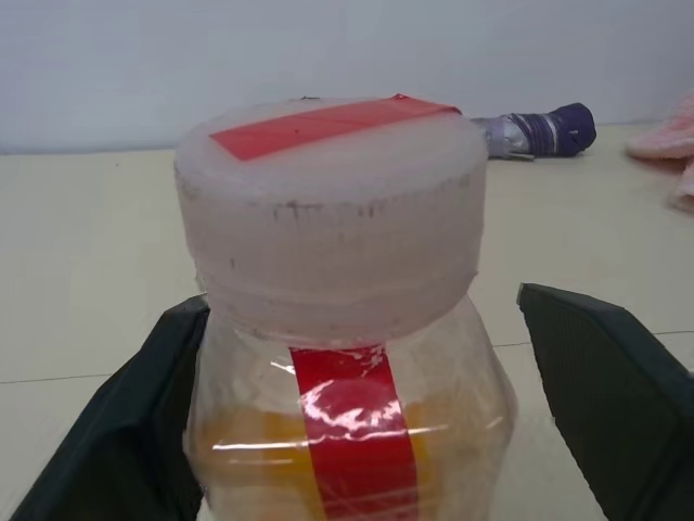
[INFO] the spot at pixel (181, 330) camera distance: 0.073 m.
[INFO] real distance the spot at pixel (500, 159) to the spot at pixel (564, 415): 0.445 m.
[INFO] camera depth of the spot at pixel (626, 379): 0.065 m.
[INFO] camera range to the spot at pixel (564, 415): 0.083 m.
